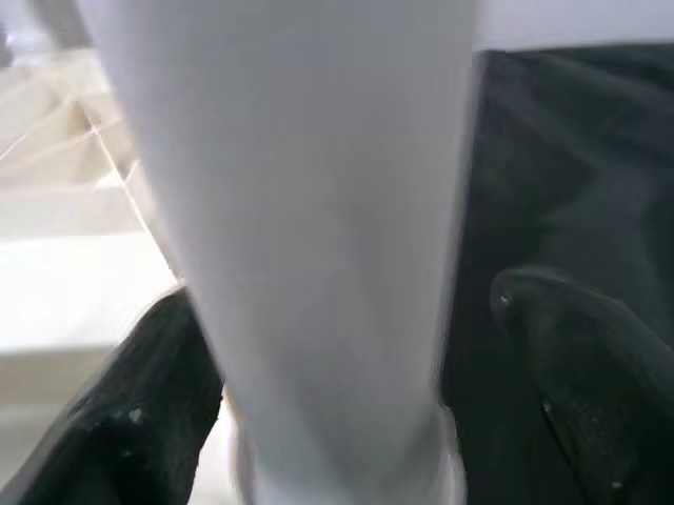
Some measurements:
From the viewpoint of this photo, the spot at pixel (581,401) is 6.6 cm away.
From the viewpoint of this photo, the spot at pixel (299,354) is 5.9 cm away.
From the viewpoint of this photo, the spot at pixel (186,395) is 6.3 cm away.
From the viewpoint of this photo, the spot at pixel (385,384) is 6.4 cm away.
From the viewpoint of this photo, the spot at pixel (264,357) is 6.1 cm away.
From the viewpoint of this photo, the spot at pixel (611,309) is 6.9 cm away.
